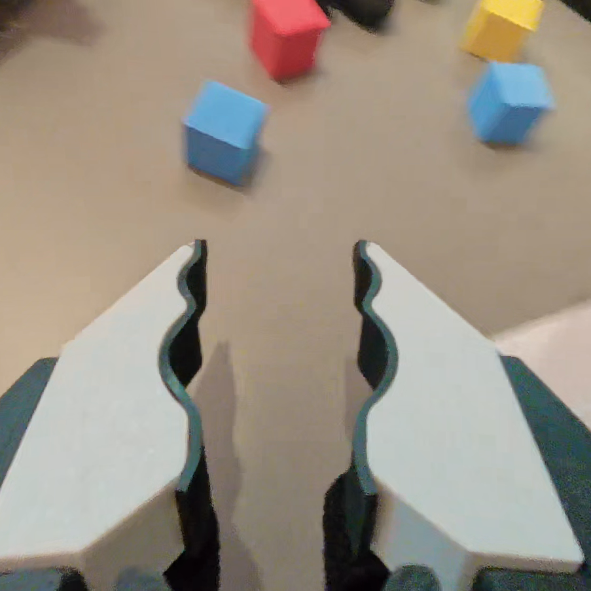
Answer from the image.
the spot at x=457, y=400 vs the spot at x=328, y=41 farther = spot at x=328, y=41
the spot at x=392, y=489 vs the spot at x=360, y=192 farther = spot at x=360, y=192
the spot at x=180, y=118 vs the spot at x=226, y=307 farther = spot at x=180, y=118
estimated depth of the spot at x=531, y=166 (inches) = 10.4
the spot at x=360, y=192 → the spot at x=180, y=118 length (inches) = 3.4
